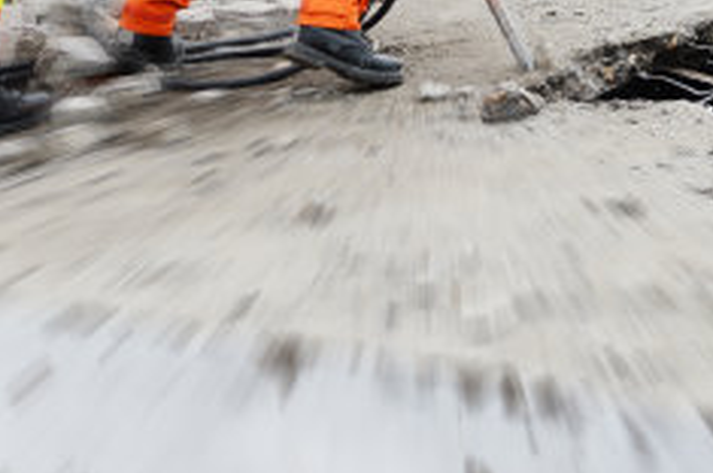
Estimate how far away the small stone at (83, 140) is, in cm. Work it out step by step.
Edges: (51, 144), (109, 133)
Physical size ~ 14.5 cm
Size in the image = sqrt((109 - 51)**2 + (144 - 133)**2) = 59 px
Focal length ~ 840 px
Depth = focal length * physical size / size in the image = 840 * 14.5 / 59 = 206.4 cm
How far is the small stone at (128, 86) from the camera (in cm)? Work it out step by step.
Edges: (92, 92), (162, 85)
Physical size ~ 22.0 cm
Size in the image = sqrt((162 - 92)**2 + (92 - 85)**2) = 70 px
Depth = focal length * physical size / size in the image = 840 * 22.0 / 70 = 264.0 cm
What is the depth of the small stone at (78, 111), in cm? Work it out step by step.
Edges: (52, 112), (112, 107)
Physical size ~ 17.3 cm
Size in the image = sqrt((112 - 52)**2 + (112 - 107)**2) = 60 px
Depth = focal length * physical size / size in the image = 840 * 17.3 / 60 = 242.2 cm
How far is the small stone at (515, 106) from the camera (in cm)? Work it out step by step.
Edges: (478, 110), (544, 102)
Physical size ~ 14.3 cm
Size in the image = sqrt((544 - 478)**2 + (110 - 102)**2) = 66 px
Depth = focal length * physical size / size in the image = 840 * 14.3 / 66 = 182.0 cm
